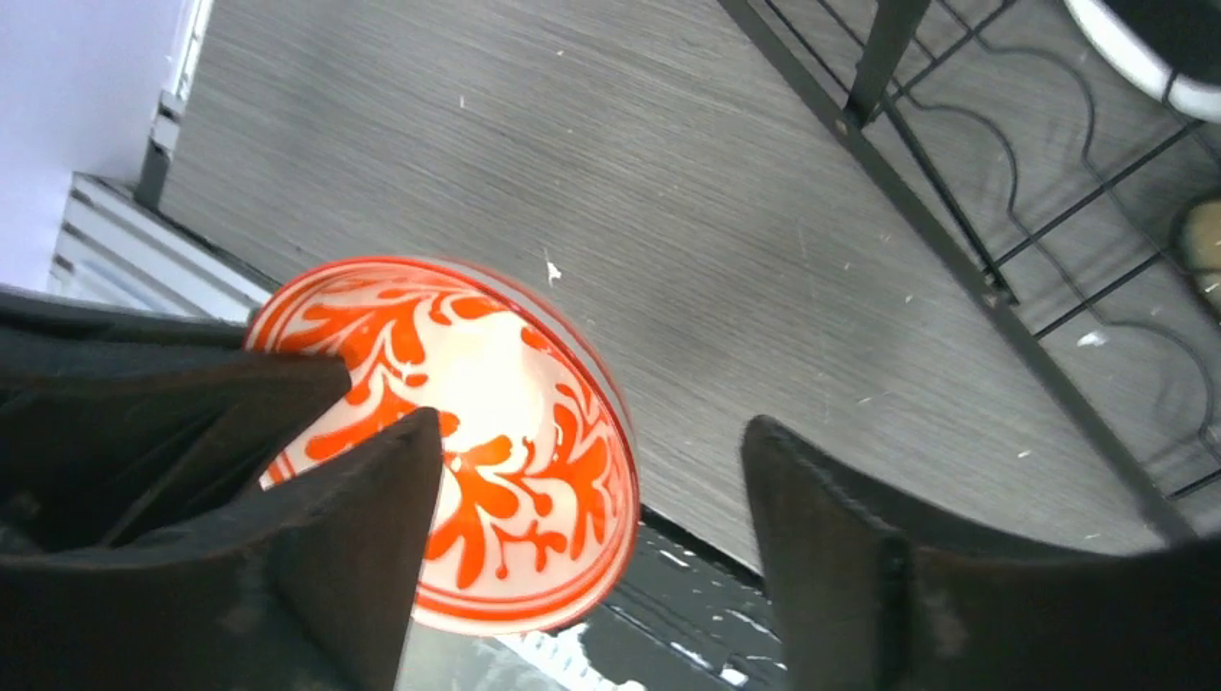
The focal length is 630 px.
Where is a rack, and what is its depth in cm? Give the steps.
Location: (1035, 173)
Opposite edges: (951, 273), (1157, 104)
Apparent size = √((1157 - 951)² + (273 - 104)²) = 266 px
True size ≈ 12.2 cm
Distance = focal length × true size / apparent size = 630 × 12.2 / 266 = 28.9 cm
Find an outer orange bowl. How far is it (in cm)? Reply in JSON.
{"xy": [447, 339], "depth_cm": 19.2}
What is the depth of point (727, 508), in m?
0.36
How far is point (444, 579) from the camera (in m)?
0.19
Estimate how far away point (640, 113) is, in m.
0.35
